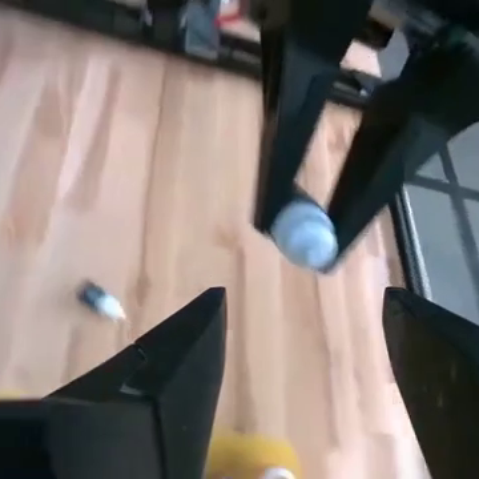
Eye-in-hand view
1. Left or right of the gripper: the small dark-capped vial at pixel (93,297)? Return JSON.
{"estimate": "left"}
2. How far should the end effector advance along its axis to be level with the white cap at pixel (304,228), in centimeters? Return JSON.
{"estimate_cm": 2.5}
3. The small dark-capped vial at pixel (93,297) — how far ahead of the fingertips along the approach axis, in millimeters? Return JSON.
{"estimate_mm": 276}
